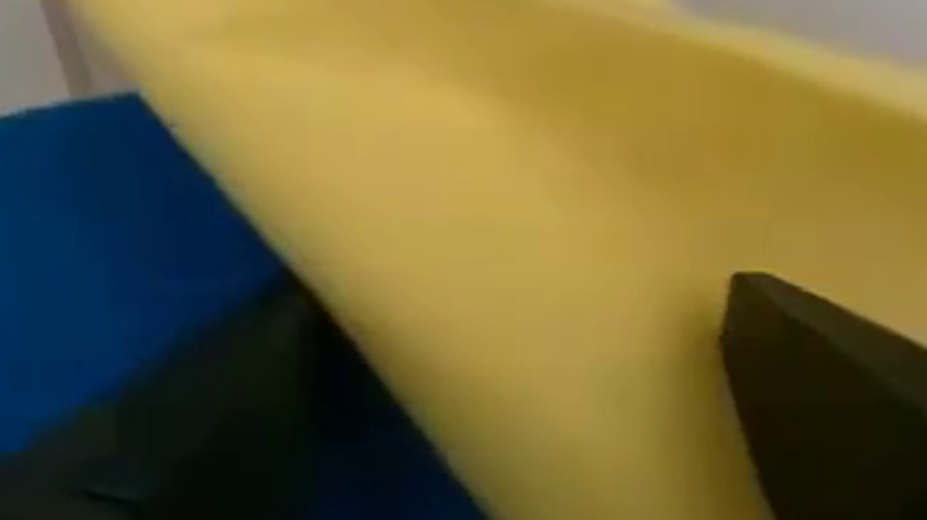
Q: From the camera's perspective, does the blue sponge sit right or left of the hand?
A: left
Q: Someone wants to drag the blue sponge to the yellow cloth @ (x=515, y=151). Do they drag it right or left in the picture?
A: right
